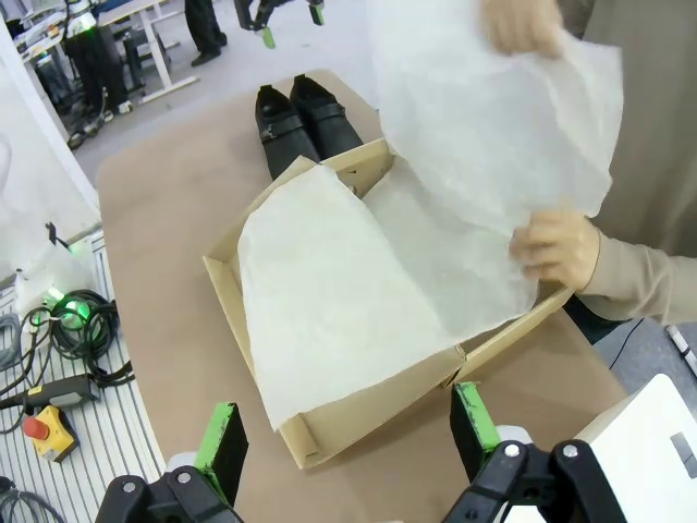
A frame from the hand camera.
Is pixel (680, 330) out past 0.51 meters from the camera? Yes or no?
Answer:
yes
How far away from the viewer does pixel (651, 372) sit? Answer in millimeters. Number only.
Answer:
925
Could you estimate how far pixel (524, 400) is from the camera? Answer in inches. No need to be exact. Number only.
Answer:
17
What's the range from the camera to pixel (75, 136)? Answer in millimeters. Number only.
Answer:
2215
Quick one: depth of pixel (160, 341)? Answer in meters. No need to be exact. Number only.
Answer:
0.56
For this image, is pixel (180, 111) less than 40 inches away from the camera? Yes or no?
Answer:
no
